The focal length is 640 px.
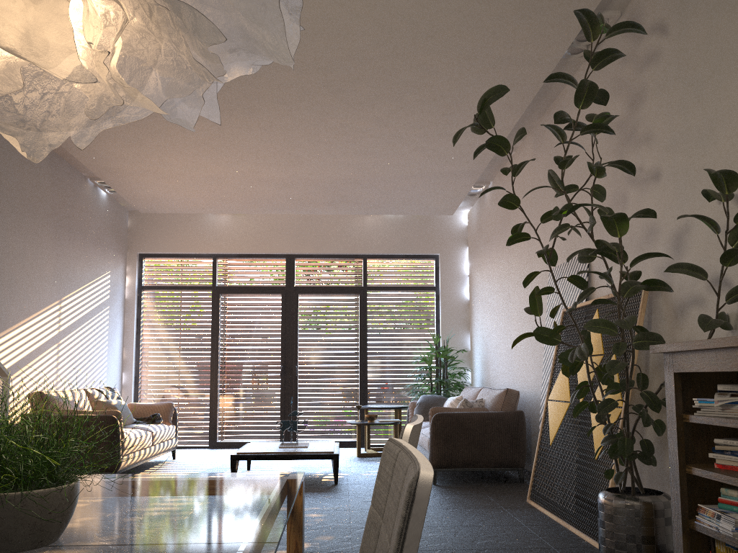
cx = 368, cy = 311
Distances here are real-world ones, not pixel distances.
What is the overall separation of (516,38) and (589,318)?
2105 mm

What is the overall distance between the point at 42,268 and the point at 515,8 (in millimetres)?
5388

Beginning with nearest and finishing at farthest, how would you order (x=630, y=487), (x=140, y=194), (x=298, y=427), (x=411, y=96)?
(x=630, y=487) → (x=411, y=96) → (x=298, y=427) → (x=140, y=194)

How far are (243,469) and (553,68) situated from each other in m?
5.15

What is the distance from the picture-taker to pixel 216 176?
758 cm

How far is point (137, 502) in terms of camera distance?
1560 millimetres

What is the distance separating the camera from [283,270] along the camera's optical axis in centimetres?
978

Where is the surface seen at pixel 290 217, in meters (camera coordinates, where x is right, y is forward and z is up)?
(-1.20, 9.70, 1.43)

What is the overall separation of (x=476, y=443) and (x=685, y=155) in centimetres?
338

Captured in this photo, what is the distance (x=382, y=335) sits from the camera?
32.0 feet

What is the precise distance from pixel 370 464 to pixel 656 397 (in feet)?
15.6

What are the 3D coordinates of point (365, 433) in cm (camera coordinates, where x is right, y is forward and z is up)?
(-6, 897, -171)

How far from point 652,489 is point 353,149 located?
4498mm

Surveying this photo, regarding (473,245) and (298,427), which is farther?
(473,245)

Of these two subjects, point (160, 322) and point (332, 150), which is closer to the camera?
point (332, 150)

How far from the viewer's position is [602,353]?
4.39 m

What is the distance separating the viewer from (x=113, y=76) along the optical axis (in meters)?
1.34

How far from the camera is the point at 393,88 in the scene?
5.32 metres

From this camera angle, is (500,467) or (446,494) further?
(500,467)

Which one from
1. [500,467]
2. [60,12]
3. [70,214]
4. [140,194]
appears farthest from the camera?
[140,194]

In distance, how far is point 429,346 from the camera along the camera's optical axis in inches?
384

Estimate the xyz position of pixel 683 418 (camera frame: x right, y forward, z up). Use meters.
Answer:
(1.45, 2.94, -0.49)

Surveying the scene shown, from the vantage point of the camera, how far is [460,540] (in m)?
4.01
